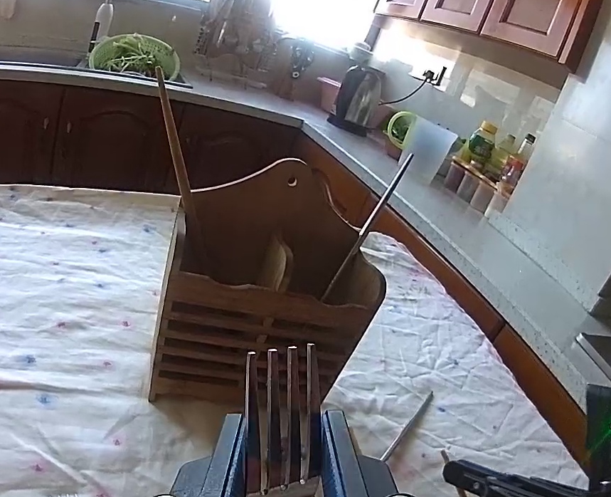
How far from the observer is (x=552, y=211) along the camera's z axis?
0.914 m

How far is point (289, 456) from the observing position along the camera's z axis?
0.339 feet

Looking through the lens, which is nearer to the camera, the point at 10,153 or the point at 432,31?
the point at 10,153

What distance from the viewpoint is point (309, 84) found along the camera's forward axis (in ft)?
5.596

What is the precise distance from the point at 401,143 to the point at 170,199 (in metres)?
0.794

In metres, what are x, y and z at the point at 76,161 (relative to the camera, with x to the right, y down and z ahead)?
(-0.653, -0.270, 1.137)

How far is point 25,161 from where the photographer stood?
106.7cm

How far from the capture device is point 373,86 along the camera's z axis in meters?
1.428

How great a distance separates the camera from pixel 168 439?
0.278 metres

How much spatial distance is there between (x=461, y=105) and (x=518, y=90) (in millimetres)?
255

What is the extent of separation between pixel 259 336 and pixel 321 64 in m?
1.644

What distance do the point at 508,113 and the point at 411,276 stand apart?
950mm

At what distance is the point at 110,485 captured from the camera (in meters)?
0.228

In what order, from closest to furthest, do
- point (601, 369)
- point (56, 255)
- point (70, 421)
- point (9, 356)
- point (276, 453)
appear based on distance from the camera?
1. point (276, 453)
2. point (70, 421)
3. point (9, 356)
4. point (56, 255)
5. point (601, 369)

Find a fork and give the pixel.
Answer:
[284, 416]

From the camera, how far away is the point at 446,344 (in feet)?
1.776

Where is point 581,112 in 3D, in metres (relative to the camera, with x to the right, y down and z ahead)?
(0.646, -0.341, 0.854)

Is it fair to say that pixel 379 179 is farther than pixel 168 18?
No
